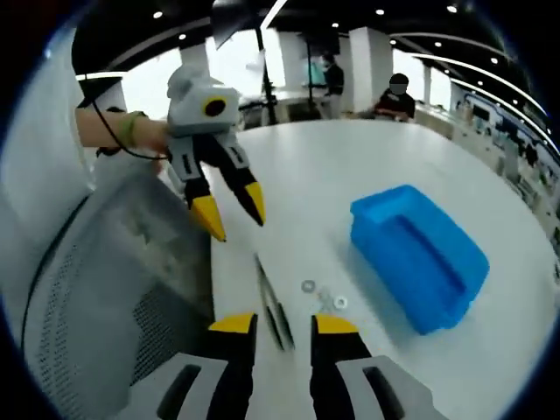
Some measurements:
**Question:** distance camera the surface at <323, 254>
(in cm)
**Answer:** 21.8

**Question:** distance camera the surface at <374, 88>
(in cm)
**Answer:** 244.3

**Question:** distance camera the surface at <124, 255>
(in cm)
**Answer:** 15.2

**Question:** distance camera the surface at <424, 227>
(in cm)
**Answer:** 20.5

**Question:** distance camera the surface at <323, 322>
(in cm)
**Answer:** 8.7

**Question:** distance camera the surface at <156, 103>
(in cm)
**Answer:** 250.0

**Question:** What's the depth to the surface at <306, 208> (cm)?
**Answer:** 28.2

